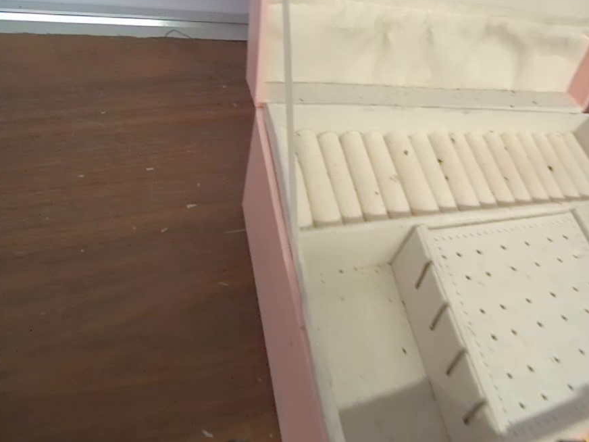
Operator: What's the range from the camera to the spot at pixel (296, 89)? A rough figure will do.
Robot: 24 centimeters
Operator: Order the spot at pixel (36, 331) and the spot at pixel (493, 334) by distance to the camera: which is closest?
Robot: the spot at pixel (493, 334)
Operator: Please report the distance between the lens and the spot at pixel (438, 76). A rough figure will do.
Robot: 26 centimeters
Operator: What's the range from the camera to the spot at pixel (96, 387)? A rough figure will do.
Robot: 23 centimeters
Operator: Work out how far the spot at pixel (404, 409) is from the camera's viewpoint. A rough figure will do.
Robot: 22 centimeters
